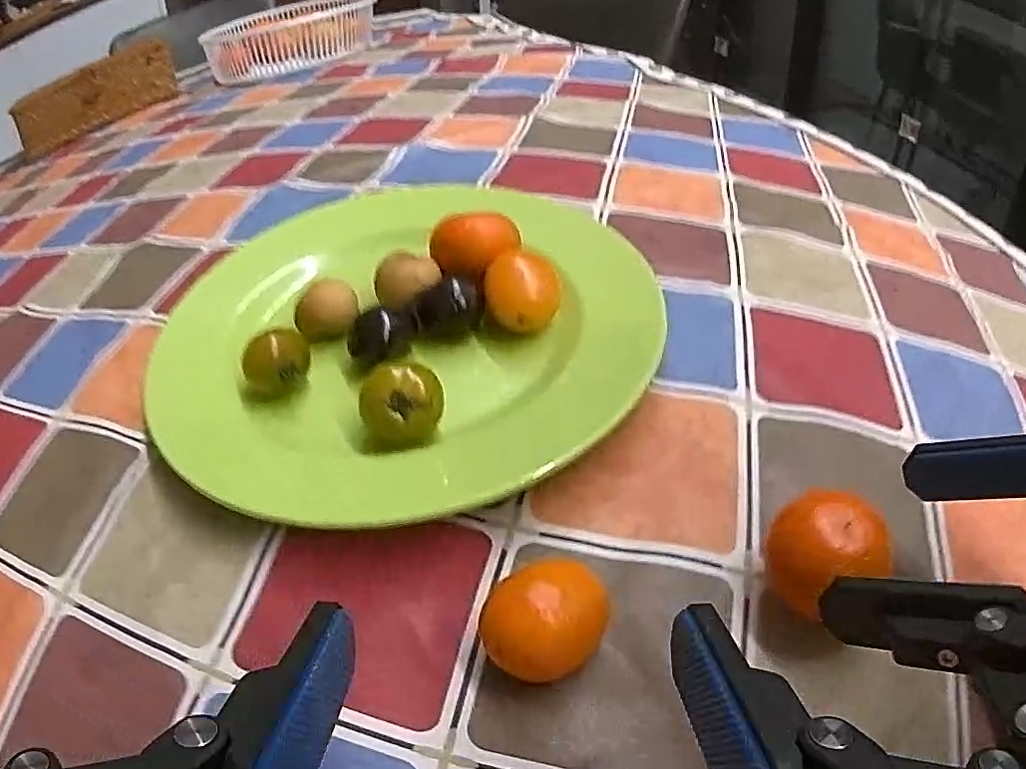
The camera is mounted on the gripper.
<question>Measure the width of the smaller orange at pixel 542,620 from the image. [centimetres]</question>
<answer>About 3.2 cm.</answer>
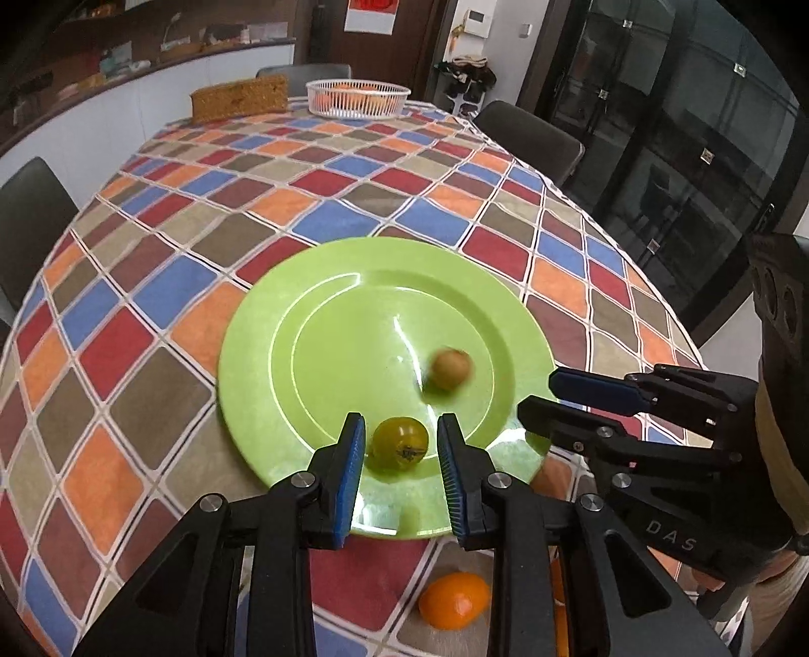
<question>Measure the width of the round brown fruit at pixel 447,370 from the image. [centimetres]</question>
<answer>About 2.6 cm.</answer>
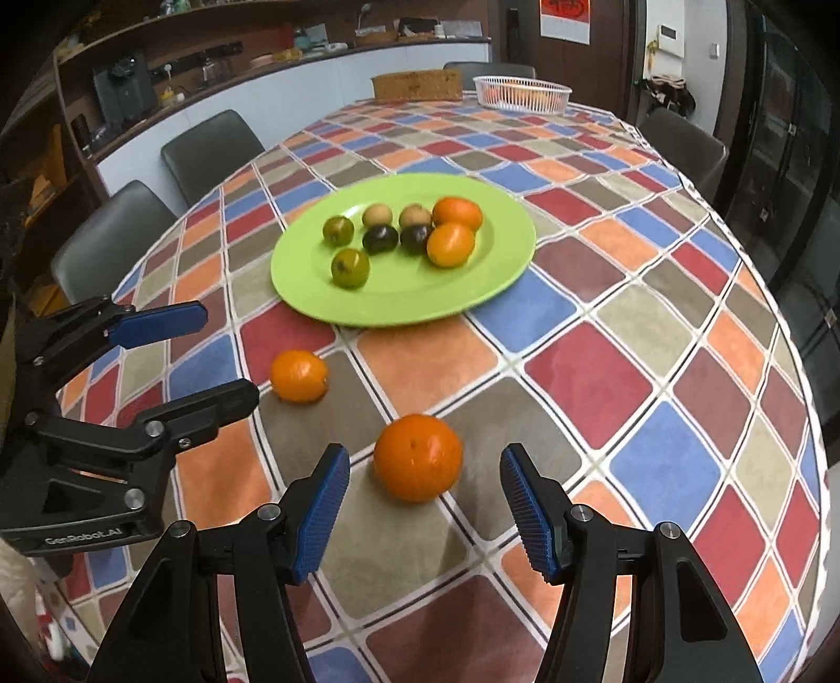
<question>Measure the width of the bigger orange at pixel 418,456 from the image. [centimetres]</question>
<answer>About 4.0 cm.</answer>
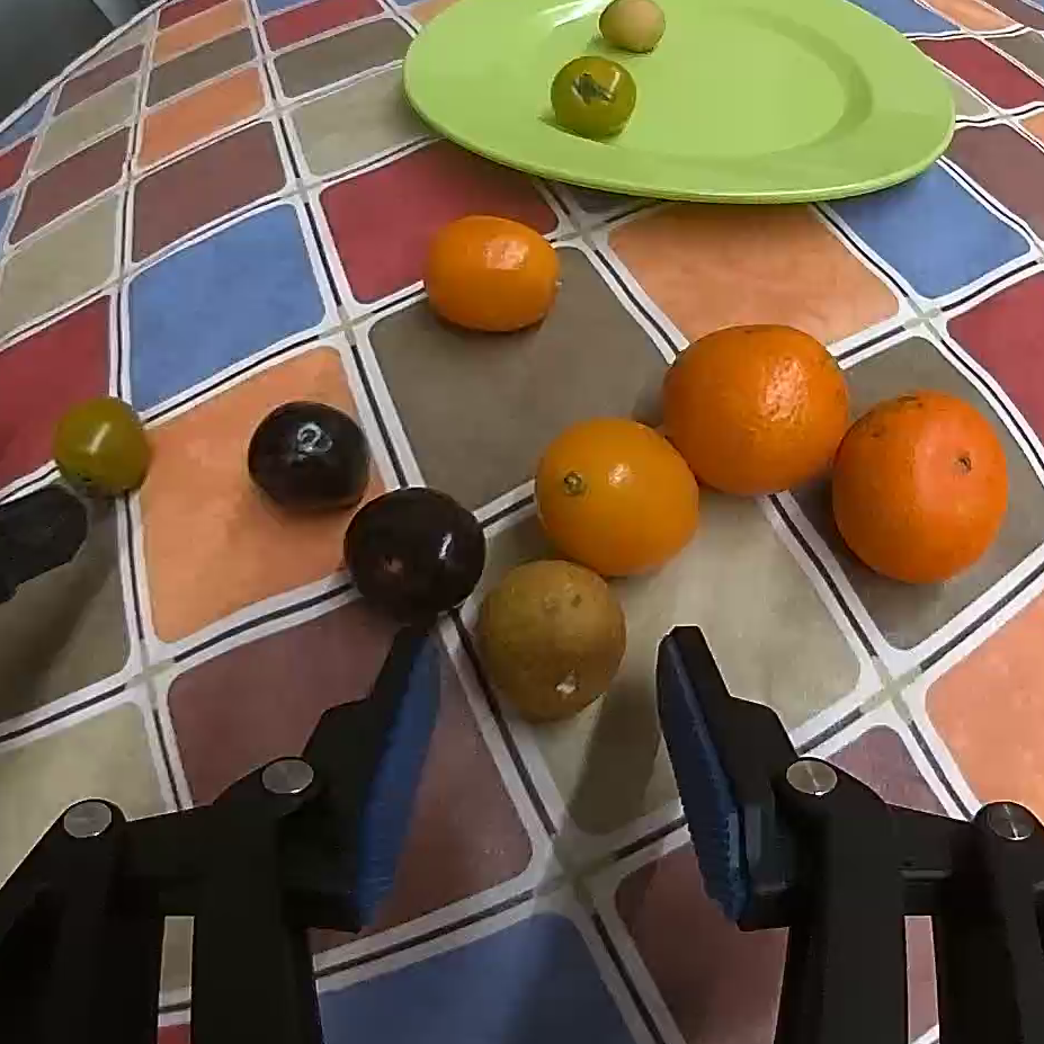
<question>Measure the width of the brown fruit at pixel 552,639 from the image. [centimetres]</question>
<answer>About 2.8 cm.</answer>
